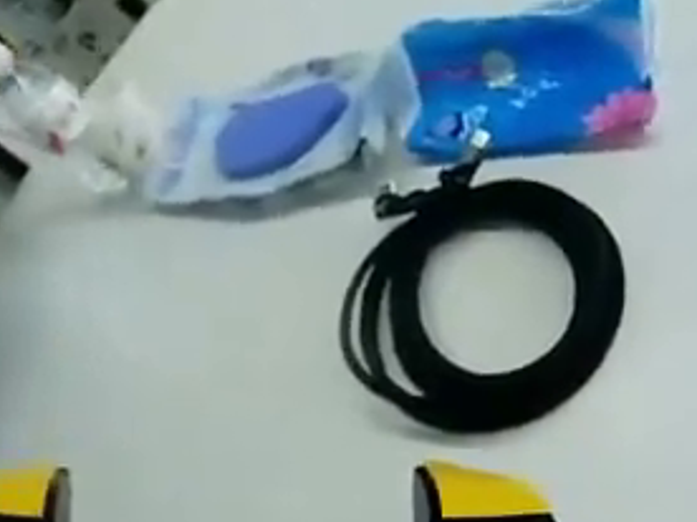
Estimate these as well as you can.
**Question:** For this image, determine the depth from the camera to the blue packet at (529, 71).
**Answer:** Roughly 24.5 centimetres

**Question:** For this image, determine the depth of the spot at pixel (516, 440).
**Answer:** Roughly 16.9 centimetres

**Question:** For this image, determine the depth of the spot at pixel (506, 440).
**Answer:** Roughly 17.1 centimetres

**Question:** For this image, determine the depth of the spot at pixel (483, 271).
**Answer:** Roughly 21.4 centimetres

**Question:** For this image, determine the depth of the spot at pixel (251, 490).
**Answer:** Roughly 20.9 centimetres

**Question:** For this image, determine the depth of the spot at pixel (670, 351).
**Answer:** Roughly 15.5 centimetres

